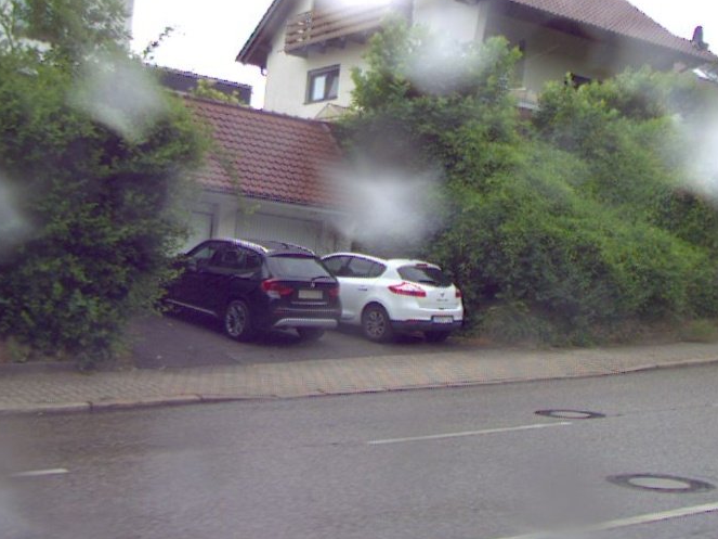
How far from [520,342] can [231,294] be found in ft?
18.0

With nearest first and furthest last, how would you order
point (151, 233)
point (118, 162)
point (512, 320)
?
point (118, 162) → point (151, 233) → point (512, 320)

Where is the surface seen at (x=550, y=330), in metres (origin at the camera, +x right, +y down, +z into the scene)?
(3.46, 1.08, 20.48)

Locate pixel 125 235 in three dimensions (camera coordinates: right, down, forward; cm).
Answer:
(-311, -43, 1382)

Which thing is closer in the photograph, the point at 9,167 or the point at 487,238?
the point at 9,167

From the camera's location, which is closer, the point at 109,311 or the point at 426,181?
the point at 109,311

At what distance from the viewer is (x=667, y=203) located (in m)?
24.4

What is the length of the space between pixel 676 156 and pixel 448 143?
7.60 metres

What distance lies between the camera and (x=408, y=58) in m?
23.1

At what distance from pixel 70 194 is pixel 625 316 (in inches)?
507

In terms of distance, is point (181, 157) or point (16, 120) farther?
point (181, 157)

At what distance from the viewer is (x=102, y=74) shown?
13.2 m

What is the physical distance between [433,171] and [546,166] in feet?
10.7

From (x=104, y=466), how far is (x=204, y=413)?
3.41 metres

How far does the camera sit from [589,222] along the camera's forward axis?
21189mm

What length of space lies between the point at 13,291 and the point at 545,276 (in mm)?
10494

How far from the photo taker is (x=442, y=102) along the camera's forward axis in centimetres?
2234

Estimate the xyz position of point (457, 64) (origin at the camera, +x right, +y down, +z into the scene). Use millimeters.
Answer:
(1978, -4118, 22836)

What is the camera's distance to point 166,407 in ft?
38.0

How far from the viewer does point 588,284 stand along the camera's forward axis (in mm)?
20896

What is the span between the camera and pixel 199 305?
18034 millimetres

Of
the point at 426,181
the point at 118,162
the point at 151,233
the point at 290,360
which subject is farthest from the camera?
the point at 426,181

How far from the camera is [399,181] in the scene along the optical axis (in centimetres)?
2160
